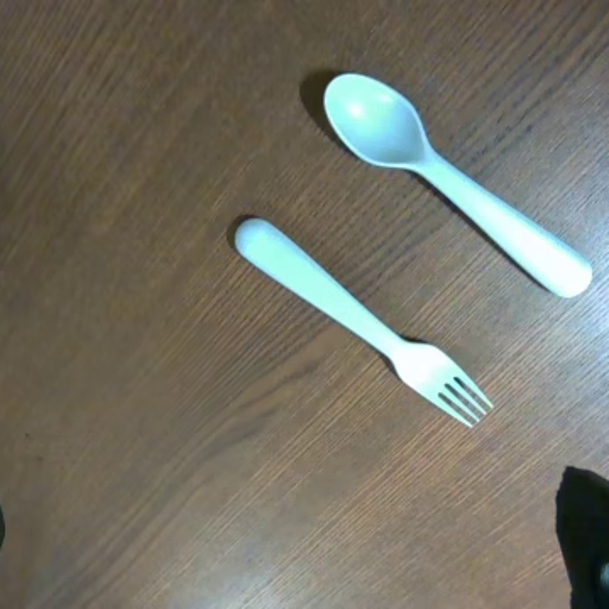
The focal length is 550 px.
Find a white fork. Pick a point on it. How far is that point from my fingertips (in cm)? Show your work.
Where the fingertips would meet: pixel (262, 504), depth ≈ 9.5 cm
White fork: pixel (425, 366), depth ≈ 29.2 cm
Ahead = object depth − fingertip depth = 29.2 − 9.5 = 19.7 cm
Right of the fingertips ≈ 8.6 cm
Down from the fingertips ≈ -0.1 cm
Straight-line distance = √(ahead² + right² + down²) = √(19.7² + 8.6² + (-0.1)²) = 21.5 cm
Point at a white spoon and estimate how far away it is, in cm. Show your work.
Position in the image: (373, 115)
Edges: (332, 83), (571, 296)
Size in the image = √((571 − 332)² + (296 − 83)²) = 320 px
Physical size ≈ 15.7 cm
Depth = focal length × physical size ÷ size in the image = 550 × 15.7 ÷ 320 = 27.0 cm
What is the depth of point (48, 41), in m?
0.271
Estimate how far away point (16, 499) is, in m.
0.349
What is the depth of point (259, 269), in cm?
29.1
